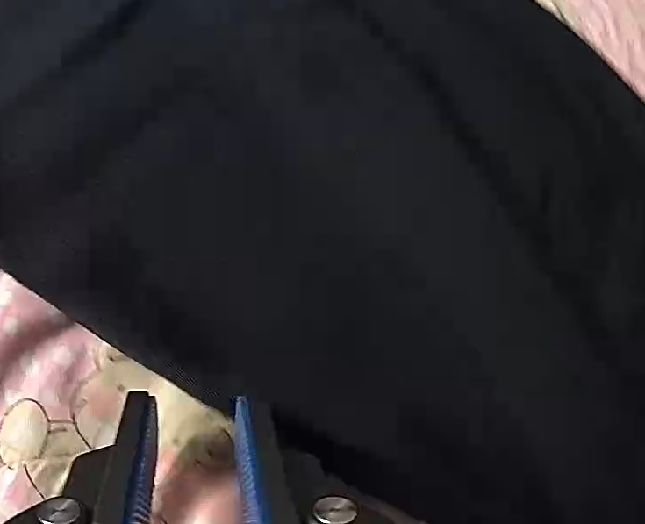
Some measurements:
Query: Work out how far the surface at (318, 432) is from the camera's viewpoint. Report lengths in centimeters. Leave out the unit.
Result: 13.6
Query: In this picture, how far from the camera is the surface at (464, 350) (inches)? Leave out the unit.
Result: 5.9
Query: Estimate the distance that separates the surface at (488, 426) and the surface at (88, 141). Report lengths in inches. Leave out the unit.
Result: 5.4
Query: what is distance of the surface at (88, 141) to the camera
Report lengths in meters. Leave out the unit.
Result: 0.132
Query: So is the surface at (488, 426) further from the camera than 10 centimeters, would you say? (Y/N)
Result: Y
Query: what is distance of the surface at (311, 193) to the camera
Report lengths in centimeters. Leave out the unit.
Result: 14.5
